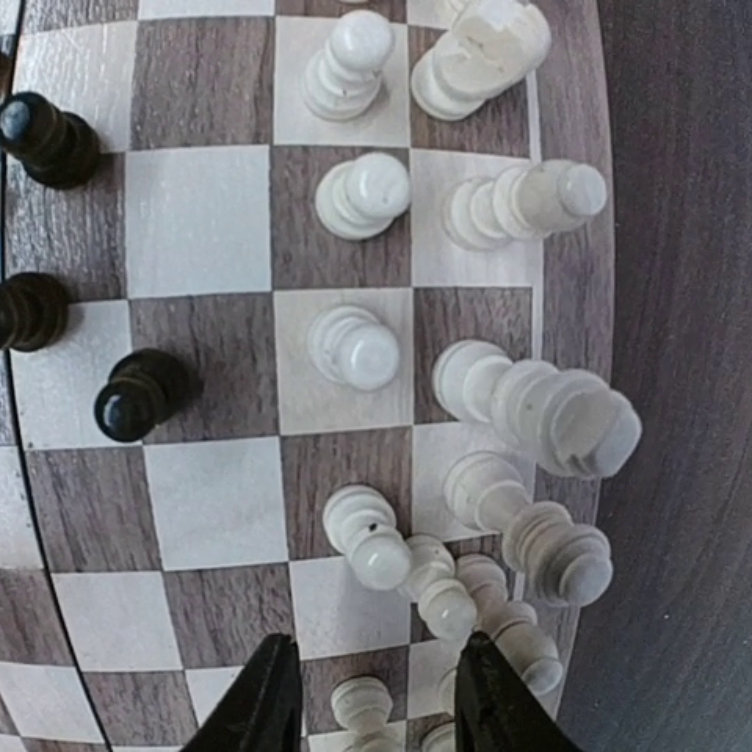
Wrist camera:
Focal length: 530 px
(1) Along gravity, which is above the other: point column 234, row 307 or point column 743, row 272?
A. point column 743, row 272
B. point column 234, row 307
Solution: B
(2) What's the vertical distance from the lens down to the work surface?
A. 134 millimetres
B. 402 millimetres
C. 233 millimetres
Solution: A
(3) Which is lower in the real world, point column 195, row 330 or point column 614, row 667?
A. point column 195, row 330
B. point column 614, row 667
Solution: B
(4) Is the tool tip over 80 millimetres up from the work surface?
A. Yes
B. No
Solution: B
